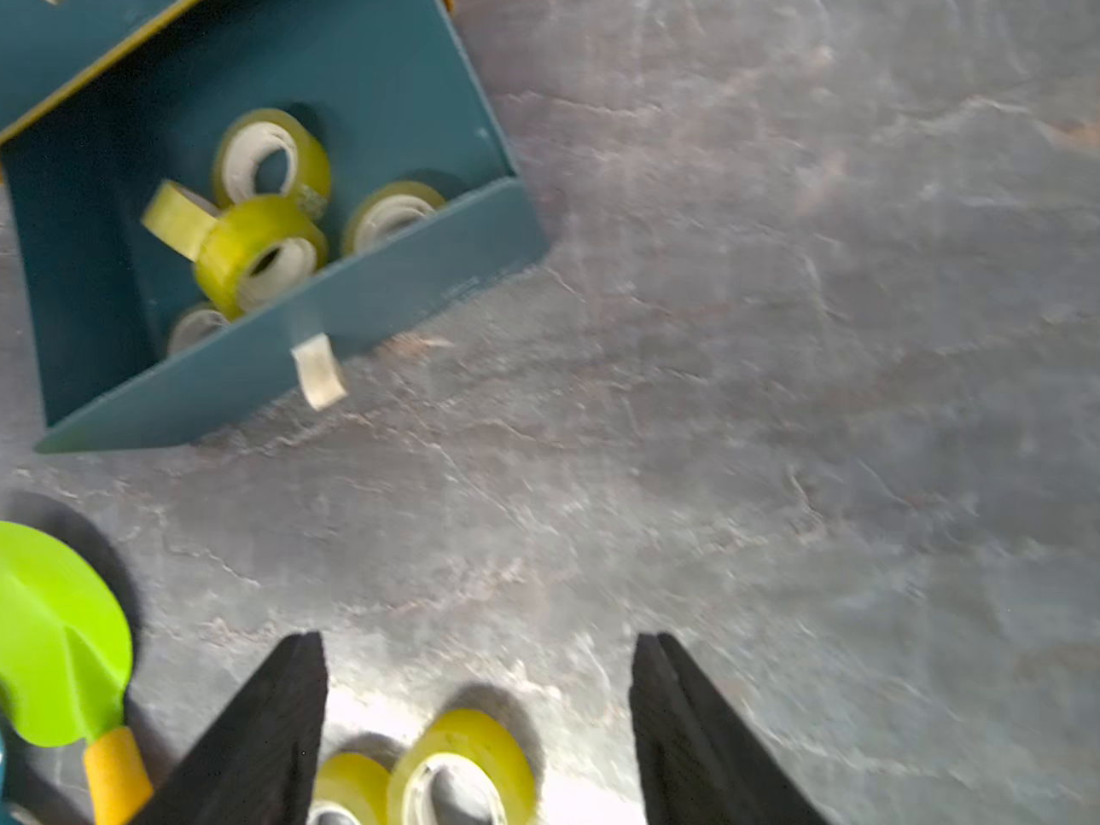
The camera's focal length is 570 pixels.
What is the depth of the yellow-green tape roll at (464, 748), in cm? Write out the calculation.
True size ~ 4.8 cm
Opposite edges: (388, 790), (535, 790)
Size in the image = 535 - 388 = 147 px
Depth = focal length * true size / size in the image = 570 * 4.8 / 147 = 18.6 cm
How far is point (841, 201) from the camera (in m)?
0.20
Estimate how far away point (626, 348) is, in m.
0.21
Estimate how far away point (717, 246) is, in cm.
20.7
